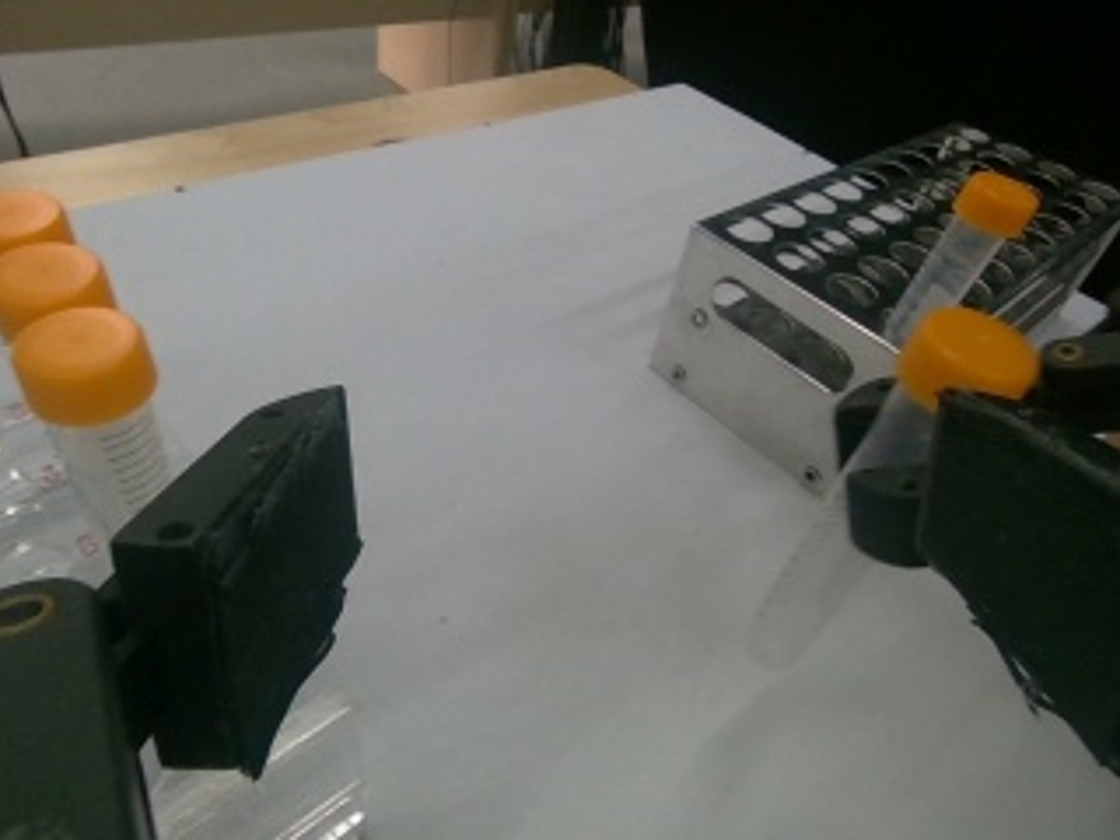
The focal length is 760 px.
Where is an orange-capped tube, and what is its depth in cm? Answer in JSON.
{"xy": [82, 358], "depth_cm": 12.8}
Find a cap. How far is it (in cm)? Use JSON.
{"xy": [43, 278], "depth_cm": 14.0}
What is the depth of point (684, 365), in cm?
32.7
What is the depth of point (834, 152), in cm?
118.2
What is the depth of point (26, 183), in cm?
40.8
